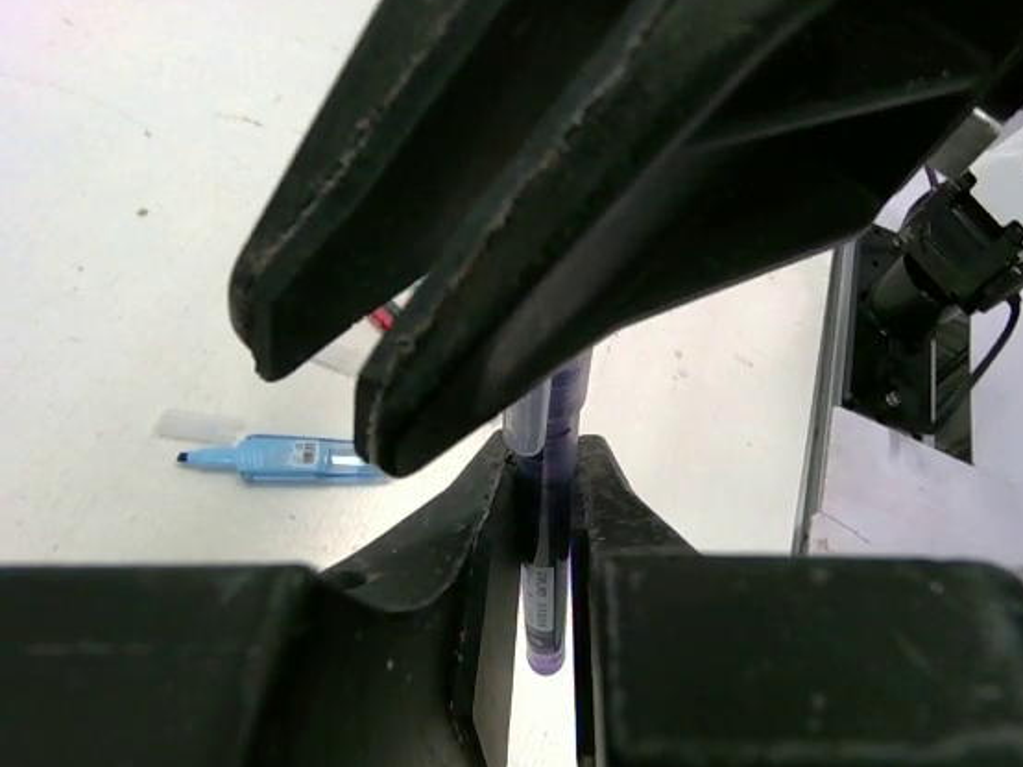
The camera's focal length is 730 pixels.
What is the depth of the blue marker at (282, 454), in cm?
41.3
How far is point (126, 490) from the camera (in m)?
0.389
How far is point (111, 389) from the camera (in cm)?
41.4
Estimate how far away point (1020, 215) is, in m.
0.446
